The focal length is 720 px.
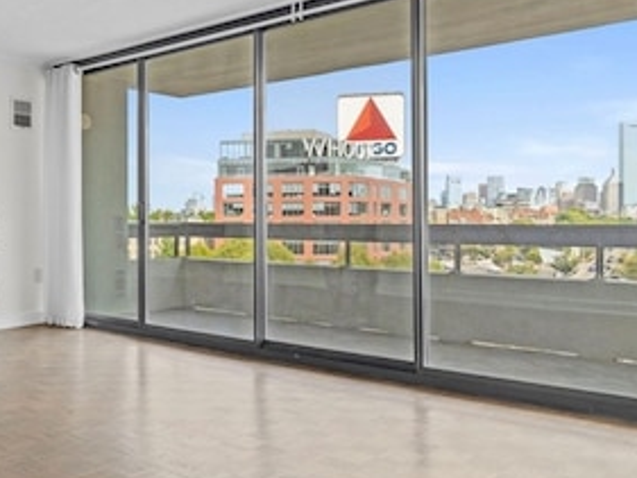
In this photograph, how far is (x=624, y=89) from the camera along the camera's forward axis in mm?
4210

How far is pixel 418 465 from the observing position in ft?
10.6

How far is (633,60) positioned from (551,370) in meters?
1.75

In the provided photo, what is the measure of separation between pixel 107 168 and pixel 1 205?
1.07 meters

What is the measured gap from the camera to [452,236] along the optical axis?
4.76 meters

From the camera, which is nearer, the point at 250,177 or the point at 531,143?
the point at 531,143

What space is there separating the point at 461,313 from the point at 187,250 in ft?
8.18

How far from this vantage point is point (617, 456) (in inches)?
139

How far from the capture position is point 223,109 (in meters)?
5.90

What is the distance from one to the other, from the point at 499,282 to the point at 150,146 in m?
3.29

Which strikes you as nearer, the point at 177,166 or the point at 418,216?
the point at 418,216

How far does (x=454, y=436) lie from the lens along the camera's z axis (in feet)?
12.2

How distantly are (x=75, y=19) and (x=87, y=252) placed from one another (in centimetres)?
246

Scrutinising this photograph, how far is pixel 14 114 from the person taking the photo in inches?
257

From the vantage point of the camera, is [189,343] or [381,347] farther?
[189,343]

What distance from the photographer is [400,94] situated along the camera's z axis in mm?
4908

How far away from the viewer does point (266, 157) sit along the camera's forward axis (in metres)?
5.61

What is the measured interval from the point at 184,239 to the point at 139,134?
1085 mm

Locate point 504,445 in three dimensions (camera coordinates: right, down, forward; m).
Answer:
(0.82, 0.95, 3.61)

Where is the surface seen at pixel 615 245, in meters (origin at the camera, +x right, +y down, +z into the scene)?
(1.53, 0.03, 4.25)

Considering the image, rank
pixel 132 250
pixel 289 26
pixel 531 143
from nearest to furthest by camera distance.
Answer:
pixel 531 143 → pixel 289 26 → pixel 132 250

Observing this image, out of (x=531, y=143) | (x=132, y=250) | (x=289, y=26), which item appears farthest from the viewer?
(x=132, y=250)

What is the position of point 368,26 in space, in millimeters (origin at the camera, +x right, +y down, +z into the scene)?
(311, -1456, 5058)
